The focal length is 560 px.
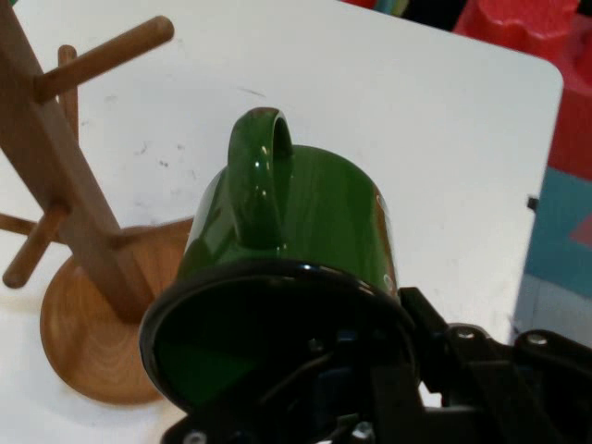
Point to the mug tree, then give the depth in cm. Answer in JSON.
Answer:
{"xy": [55, 186], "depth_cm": 26.6}

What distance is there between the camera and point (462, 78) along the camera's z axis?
624 mm

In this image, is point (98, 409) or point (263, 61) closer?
point (98, 409)

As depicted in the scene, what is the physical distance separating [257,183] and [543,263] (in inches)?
43.23

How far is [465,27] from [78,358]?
0.658 meters

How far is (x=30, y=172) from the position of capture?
255 mm

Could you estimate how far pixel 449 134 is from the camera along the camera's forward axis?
58.1 cm

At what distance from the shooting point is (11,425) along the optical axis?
416mm

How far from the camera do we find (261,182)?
0.136 metres

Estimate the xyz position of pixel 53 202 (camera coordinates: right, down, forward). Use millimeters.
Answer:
(-120, -10, 278)

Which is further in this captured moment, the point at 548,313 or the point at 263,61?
the point at 548,313

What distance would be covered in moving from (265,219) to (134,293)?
28.0cm

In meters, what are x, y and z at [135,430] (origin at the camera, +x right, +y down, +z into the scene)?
(-0.119, 0.155, 0.419)

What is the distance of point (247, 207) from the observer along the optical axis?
13.7 centimetres

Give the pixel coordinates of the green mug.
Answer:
(296, 231)

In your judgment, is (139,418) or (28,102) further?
(139,418)

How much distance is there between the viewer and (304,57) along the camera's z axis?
2.066 feet

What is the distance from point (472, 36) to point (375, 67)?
23.2 cm

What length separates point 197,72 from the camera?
2.003 ft
